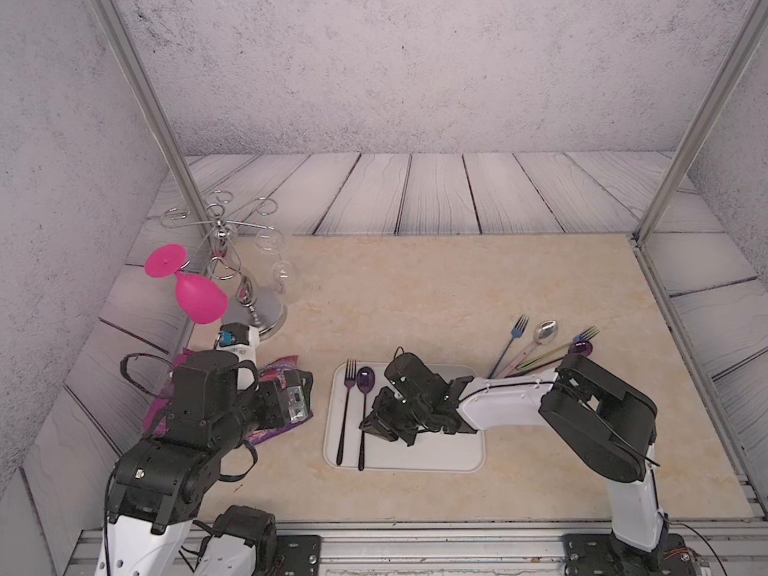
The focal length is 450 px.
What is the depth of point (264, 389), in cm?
59.8
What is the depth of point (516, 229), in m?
1.26
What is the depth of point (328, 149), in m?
1.07
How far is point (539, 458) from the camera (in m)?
0.86
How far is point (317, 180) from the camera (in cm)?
113.2
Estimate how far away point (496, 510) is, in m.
0.80
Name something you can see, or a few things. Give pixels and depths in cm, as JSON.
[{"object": "blue handled fork", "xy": [518, 329], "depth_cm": 104.7}, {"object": "purple Fox's candy bag", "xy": [272, 369], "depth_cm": 95.5}, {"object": "pink Lot 100 gummy bag", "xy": [156, 414], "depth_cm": 48.6}, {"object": "clear wine glass", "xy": [288, 284], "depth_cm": 95.9}, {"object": "pink handled silver spoon", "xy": [545, 332], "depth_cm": 101.7}, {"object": "chrome glass holder stand", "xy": [251, 272], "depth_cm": 99.5}]
